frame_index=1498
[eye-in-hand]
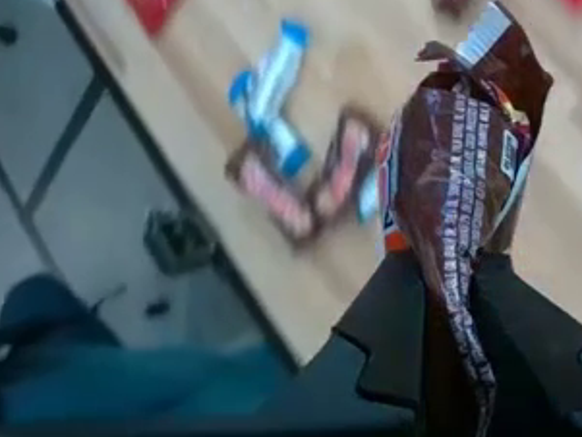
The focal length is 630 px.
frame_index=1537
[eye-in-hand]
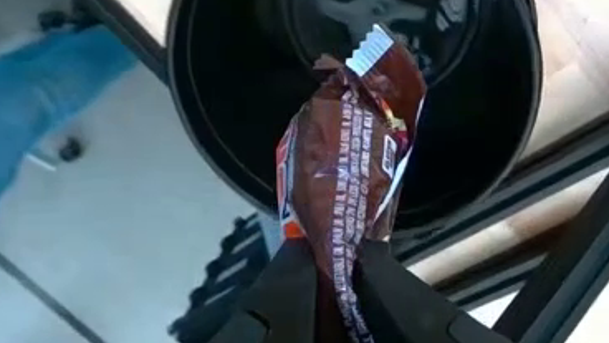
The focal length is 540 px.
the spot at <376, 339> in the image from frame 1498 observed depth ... 0.074 meters
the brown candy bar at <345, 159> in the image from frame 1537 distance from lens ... 0.104 meters
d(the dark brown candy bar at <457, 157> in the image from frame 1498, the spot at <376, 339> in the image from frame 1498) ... 0.040 meters
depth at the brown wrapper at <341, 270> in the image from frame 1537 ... 0.092 meters
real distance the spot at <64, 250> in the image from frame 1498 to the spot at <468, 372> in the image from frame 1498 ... 2.474 meters
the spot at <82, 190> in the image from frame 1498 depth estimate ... 2.288 meters
